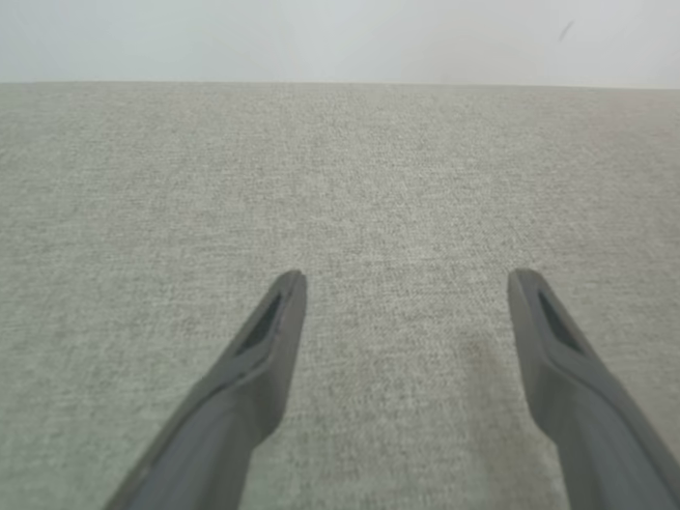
So how much further back is the surface at x=510, y=71 than the surface at x=34, y=143, then in cm? Reply in plain English.
With the surface at x=34, y=143 set to zero depth, the surface at x=510, y=71 sits at 24.9 cm.
What's the camera depth reading for the surface at x=331, y=250 in cm? Reply in plain English.
Measured from the camera, the surface at x=331, y=250 is 14.8 cm away.
What's the additional depth of the surface at x=535, y=244 compared with the surface at x=447, y=357 in cm? Reply in plain English.
The extra depth of the surface at x=535, y=244 over the surface at x=447, y=357 is 3.3 cm.
Give me the depth of the surface at x=303, y=353. In cm, please. Reply in plain English.
The camera sees the surface at x=303, y=353 at a depth of 11.9 cm.
Tell me the distance between the camera and the surface at x=34, y=506. In cm, please. Reply in plain English.
From where the picture was taken, the surface at x=34, y=506 is about 9.5 cm away.
how far between the surface at x=303, y=353 and the surface at x=331, y=250
In cm, please. Reply in plain English.
Measured in 3D, the distance from the surface at x=303, y=353 to the surface at x=331, y=250 is 3.9 cm.
